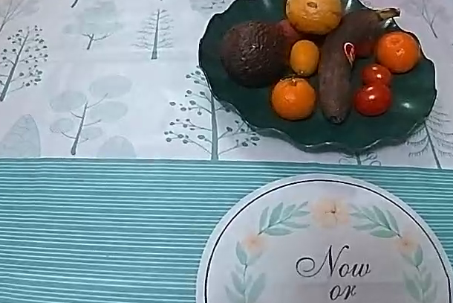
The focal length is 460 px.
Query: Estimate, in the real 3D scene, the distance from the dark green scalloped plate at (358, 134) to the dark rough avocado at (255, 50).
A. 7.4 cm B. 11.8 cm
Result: B
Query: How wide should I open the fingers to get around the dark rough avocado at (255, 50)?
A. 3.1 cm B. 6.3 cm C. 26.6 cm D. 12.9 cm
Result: B
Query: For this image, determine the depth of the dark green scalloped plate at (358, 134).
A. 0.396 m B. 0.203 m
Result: A
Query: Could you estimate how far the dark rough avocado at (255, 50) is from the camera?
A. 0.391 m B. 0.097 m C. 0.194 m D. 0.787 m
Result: A
